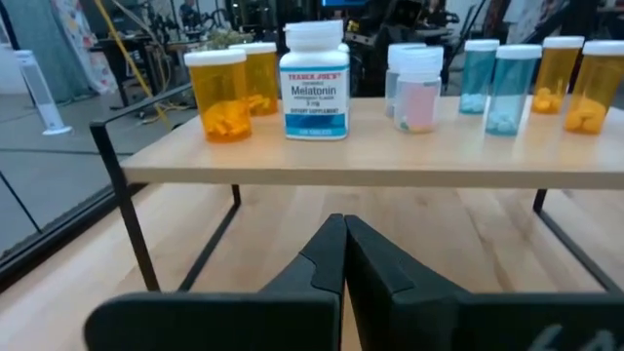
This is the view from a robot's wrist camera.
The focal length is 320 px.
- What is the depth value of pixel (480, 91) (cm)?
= 27.6
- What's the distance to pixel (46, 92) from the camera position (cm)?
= 346.3
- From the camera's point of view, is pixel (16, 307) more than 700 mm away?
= no
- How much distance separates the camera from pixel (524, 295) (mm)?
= 36
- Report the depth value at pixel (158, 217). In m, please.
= 0.420
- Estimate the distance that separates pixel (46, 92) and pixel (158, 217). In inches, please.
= 166.8
